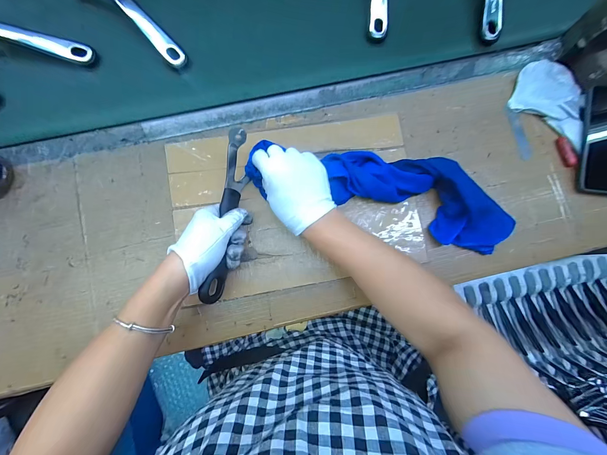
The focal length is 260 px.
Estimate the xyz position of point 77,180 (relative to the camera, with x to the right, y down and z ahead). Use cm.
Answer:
(-33.6, -7.0, 38.9)

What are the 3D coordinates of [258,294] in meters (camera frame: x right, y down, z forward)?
(-0.065, 0.098, 0.379)

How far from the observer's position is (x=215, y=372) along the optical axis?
46.1cm

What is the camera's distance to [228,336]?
37.3cm

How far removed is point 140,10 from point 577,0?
73.3 centimetres

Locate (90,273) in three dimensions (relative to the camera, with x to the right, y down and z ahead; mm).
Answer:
(-305, 66, 375)

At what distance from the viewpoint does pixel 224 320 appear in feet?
1.22

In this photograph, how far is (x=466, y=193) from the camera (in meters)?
0.38

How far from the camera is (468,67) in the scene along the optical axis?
44.1 centimetres

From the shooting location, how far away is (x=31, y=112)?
0.40 meters

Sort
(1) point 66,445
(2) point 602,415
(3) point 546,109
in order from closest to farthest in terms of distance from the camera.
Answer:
(1) point 66,445, (3) point 546,109, (2) point 602,415

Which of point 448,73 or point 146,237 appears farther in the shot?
point 448,73

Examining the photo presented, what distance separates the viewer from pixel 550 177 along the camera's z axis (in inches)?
16.54

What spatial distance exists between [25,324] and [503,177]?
29.22 inches

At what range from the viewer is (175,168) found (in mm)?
394

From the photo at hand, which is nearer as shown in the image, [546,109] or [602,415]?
[546,109]

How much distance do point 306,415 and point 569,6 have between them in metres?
0.74

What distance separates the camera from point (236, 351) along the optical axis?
0.46 meters

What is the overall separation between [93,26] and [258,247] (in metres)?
0.45

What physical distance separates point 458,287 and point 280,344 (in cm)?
40.1

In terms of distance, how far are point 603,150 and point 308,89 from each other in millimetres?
547

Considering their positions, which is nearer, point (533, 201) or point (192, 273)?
point (192, 273)

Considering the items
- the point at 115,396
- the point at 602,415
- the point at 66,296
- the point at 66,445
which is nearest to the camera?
the point at 66,445
